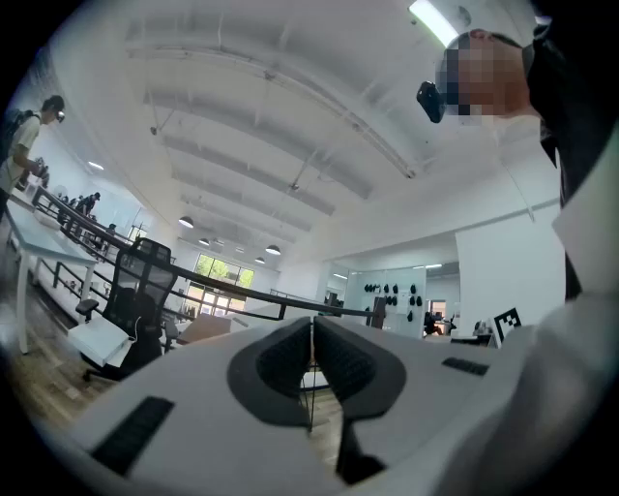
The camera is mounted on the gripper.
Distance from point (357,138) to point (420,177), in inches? 53.5 in
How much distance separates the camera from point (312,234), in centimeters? 543.9 cm
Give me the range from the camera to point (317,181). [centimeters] 353.7 cm
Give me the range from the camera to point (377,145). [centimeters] 192.6 cm
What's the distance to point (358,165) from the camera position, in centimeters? 272.5 cm
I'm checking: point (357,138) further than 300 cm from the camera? no
